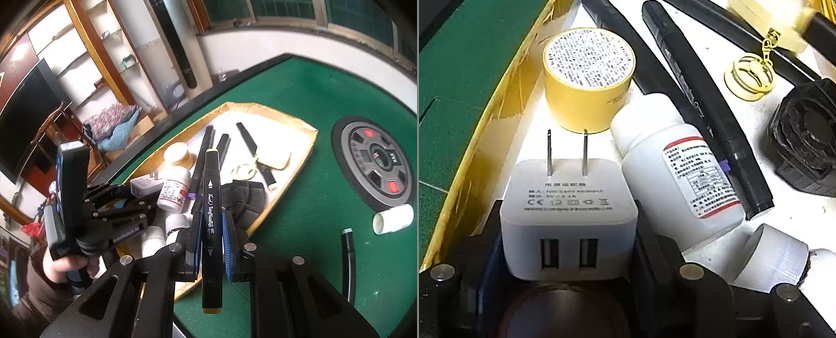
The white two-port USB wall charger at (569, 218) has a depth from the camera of 9.3 cm.
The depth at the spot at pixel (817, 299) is 9.9 cm.
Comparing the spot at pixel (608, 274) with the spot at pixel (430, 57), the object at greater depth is the spot at pixel (430, 57).
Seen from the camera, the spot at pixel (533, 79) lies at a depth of 14.0 cm.
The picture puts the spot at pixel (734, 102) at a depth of 17.6 cm.
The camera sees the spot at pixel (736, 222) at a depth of 11.2 cm.
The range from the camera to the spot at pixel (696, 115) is 15.6 cm.
